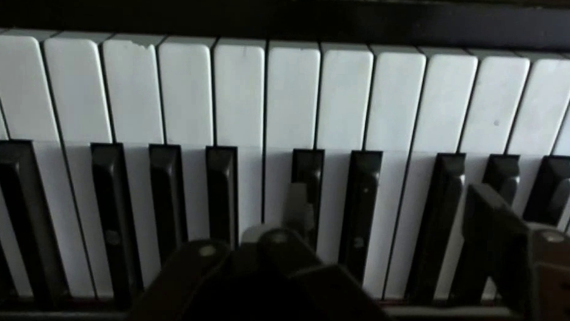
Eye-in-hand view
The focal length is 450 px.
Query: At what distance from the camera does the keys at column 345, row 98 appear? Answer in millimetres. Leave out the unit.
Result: 204
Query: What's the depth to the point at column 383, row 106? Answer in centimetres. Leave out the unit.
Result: 20.5
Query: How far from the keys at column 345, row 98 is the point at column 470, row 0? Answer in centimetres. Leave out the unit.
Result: 7.4
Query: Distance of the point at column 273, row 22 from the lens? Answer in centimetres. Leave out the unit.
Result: 20.7
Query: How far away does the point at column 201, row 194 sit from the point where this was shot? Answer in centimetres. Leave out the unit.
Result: 22.6
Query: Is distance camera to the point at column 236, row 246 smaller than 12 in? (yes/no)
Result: Yes.
